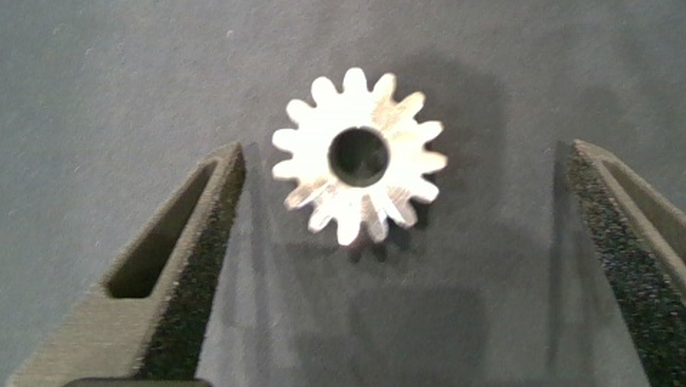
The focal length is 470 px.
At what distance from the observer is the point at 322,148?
4.36 inches

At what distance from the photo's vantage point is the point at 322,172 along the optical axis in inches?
4.39

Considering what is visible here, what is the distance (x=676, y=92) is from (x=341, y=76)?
97mm

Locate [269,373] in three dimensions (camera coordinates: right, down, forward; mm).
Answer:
(-23, 57, 151)

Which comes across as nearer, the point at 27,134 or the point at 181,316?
the point at 181,316

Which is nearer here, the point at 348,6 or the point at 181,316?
the point at 181,316

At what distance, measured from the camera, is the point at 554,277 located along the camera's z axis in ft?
0.456

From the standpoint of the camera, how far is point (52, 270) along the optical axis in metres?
0.150

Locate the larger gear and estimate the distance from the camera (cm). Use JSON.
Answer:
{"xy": [314, 146], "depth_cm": 11.1}

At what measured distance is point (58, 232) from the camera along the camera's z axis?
14.8cm

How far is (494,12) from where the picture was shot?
0.128 metres

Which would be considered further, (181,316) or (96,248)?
(96,248)

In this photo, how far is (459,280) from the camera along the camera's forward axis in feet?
0.464

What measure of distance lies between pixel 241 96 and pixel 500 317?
103mm

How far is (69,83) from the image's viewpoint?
0.460ft

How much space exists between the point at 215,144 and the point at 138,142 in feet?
0.077

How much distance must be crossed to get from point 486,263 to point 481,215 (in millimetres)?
15

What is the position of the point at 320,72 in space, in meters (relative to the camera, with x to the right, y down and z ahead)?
(-0.007, -0.035, 0.134)
